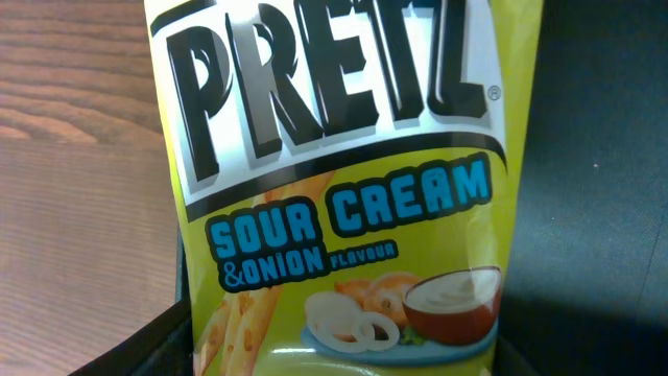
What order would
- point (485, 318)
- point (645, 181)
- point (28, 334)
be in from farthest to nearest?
point (28, 334) > point (645, 181) > point (485, 318)

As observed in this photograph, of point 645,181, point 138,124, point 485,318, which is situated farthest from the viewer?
point 138,124

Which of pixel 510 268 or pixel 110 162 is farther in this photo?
pixel 110 162

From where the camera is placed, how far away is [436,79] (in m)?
0.070

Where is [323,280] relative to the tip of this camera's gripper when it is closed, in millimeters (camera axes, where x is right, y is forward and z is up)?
(-1, -22, 15)

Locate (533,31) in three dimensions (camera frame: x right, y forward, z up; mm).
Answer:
(44, 73, 33)

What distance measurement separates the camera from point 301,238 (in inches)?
2.89

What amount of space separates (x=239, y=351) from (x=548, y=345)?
0.154 meters

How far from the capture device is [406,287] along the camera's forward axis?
0.233 ft

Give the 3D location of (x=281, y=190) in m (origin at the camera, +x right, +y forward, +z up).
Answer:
(-0.011, 0.074, -0.001)

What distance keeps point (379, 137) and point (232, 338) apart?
0.056 metres

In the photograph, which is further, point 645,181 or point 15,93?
point 15,93

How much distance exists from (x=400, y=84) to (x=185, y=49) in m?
0.047

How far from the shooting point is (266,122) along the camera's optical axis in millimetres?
75

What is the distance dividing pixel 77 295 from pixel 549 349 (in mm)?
300

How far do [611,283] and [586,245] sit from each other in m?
0.020

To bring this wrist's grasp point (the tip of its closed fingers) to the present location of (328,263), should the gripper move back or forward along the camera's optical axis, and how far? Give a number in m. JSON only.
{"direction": "back", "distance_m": 0.022}

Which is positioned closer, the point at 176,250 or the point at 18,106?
the point at 176,250

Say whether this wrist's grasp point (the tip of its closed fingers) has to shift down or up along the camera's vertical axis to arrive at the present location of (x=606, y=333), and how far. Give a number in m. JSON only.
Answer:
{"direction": "down", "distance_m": 0.032}

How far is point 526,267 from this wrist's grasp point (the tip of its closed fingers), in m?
0.111

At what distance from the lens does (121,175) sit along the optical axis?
0.216 meters

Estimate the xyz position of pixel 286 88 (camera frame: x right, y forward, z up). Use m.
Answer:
(-0.010, 0.074, 0.022)

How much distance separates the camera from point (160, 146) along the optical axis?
0.671 ft

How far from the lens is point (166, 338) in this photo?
67mm

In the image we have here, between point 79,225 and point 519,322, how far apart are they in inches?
10.92

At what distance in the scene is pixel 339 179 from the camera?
7.2cm

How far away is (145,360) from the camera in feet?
0.199
